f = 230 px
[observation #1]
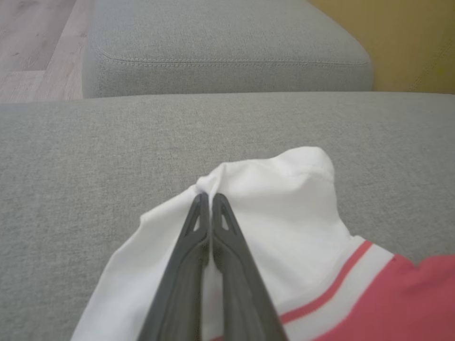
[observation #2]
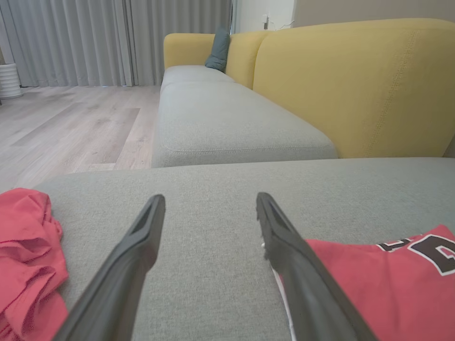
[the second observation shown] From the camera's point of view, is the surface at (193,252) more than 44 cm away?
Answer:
no
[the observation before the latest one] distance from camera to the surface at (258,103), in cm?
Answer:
23.5 cm
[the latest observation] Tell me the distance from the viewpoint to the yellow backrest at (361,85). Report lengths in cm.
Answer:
69.8 cm
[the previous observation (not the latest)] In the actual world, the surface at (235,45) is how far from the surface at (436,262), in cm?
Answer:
37.3 cm
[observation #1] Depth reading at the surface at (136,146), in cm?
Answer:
16.7 cm
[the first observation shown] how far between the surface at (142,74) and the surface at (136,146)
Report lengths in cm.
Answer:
22.2 cm
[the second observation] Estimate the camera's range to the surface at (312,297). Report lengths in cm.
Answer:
6.2 cm
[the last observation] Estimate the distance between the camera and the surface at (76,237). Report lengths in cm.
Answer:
27.1 cm
